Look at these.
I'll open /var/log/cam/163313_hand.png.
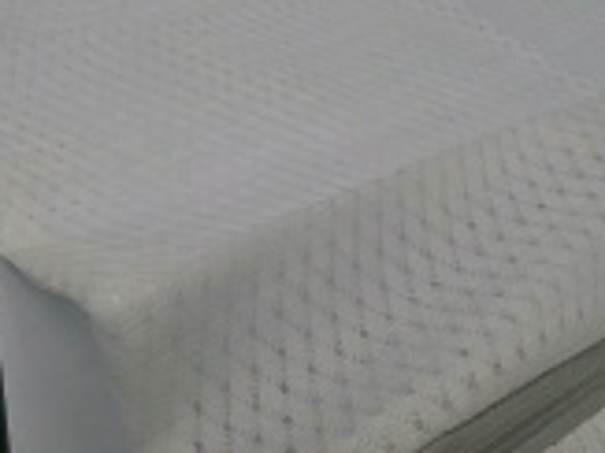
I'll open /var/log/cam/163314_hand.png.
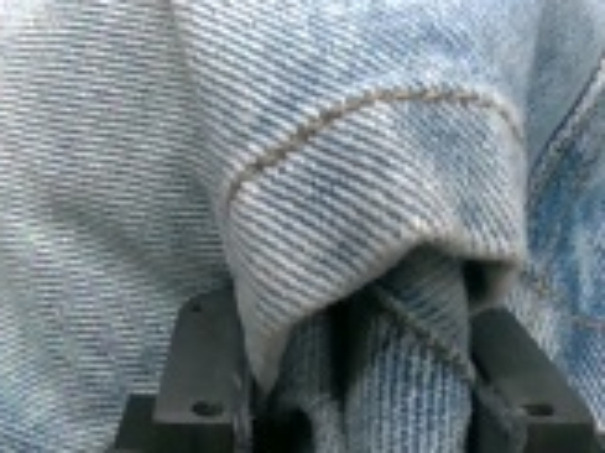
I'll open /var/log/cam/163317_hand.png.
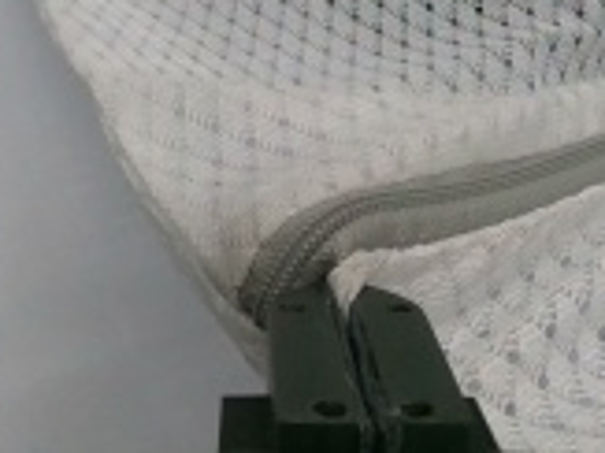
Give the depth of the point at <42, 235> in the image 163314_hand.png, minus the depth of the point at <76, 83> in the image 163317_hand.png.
-4.4 in.
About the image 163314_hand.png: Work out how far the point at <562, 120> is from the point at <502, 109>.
1.2 in.
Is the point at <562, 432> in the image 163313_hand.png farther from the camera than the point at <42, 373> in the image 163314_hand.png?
Yep.
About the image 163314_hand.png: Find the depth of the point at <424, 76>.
3.1 in.
